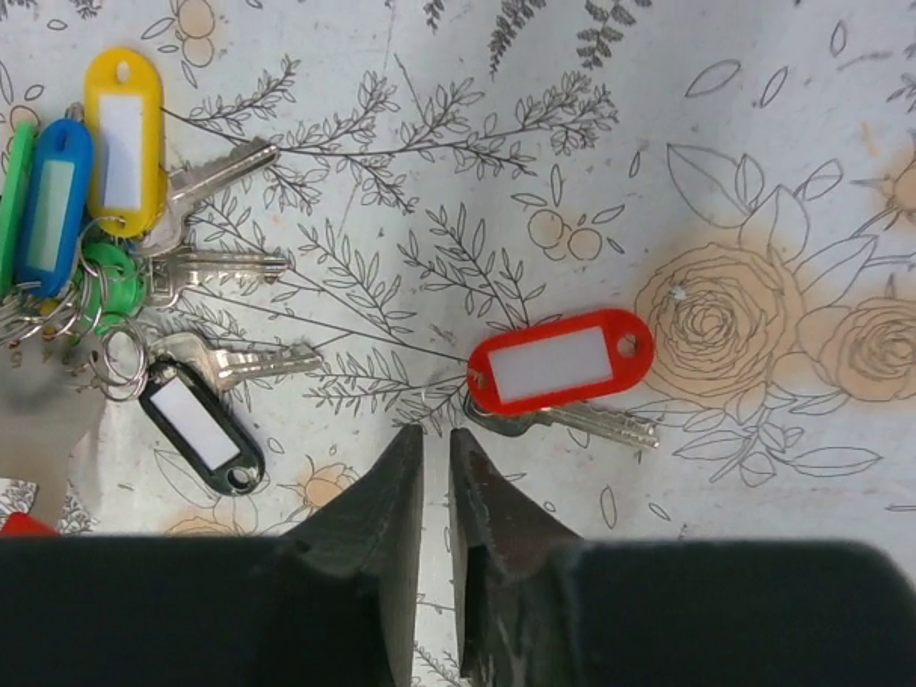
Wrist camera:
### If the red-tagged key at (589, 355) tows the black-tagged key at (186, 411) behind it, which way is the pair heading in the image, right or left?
right

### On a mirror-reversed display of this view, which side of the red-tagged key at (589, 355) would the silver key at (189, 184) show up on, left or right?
right

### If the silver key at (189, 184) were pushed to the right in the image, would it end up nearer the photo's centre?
yes

